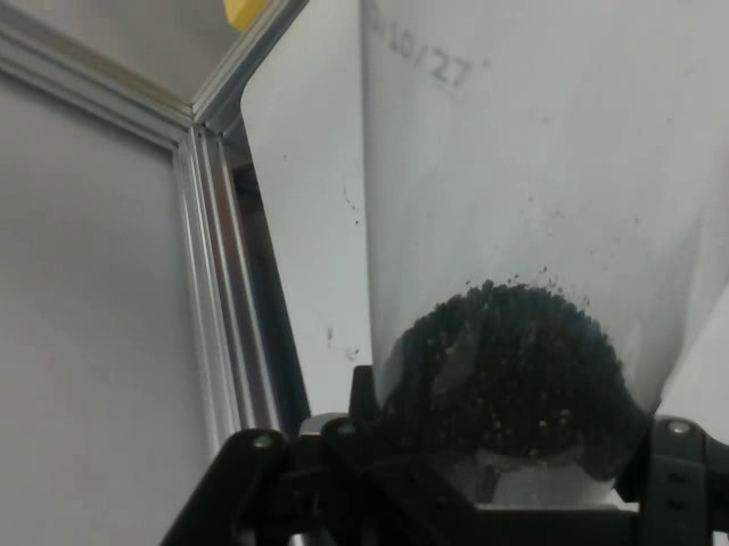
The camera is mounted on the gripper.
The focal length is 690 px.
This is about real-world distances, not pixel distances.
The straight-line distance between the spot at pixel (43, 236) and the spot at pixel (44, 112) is 20 centimetres.
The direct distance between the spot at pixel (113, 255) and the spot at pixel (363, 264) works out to 36 centimetres.
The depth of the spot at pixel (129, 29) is 111 centimetres.
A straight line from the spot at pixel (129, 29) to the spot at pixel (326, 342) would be 80 centimetres long.
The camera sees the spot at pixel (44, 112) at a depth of 84 centimetres.
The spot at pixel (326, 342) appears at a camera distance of 55 centimetres.
